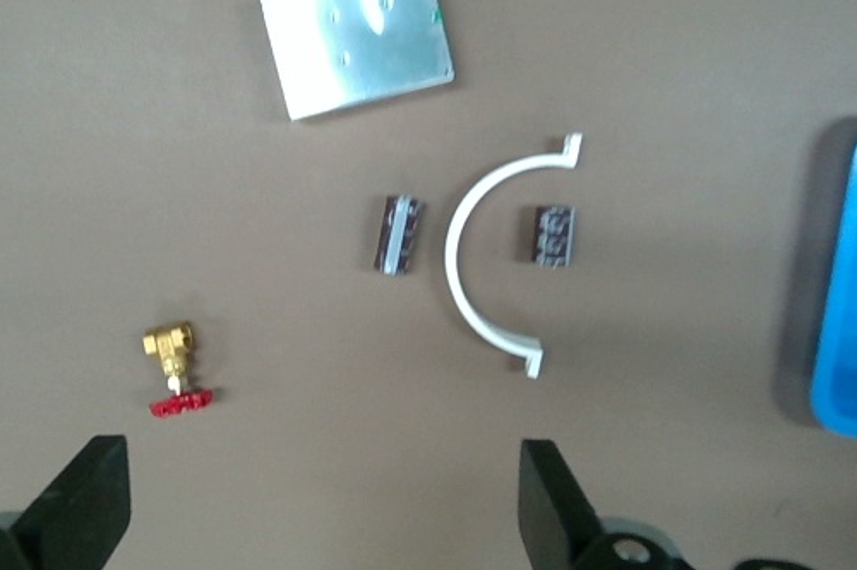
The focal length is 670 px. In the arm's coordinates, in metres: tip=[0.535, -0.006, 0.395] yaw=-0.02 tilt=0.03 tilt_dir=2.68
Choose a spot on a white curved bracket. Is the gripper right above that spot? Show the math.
White curved bracket: pixel (525, 346)
Where the gripper would land: (368, 262)
Gap right in the image ≈ 0.127 m
Gap up in the image ≈ -0.068 m
Image right, in the arm's axes = (cos(yaw), sin(yaw)) = (cos(-0.02), sin(-0.02)) = (1.000, -0.020)
Image up, in the arm's axes = (-sin(yaw), cos(yaw)) = (0.020, 1.000)
Move = gap right × image right + gap up × image up = 0.127 × (1.000, -0.020) + (-0.068) × (0.020, 1.000) = (0.126, -0.071) m
New position = tip + move = (0.535, -0.006) + (0.126, -0.071) = (0.661, -0.077) m
Distance to move = √(0.126² + (-0.071)²) = 0.145 m
Lined up (within 0.02 m)? 0.145 ≥ 0.02, so no
